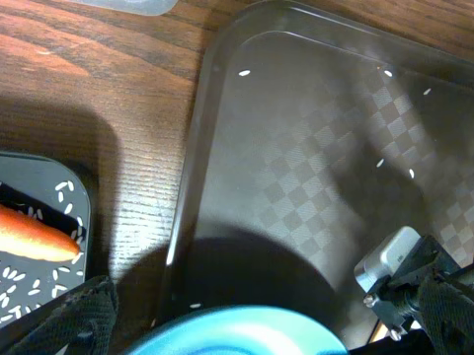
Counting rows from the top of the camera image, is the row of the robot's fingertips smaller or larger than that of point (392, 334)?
smaller
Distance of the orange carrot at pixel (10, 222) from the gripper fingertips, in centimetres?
16.0 centimeters
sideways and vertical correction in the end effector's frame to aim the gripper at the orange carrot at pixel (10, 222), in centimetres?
left: 14.0 centimeters / down: 2.5 centimeters
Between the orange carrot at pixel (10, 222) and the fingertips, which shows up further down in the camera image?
the fingertips
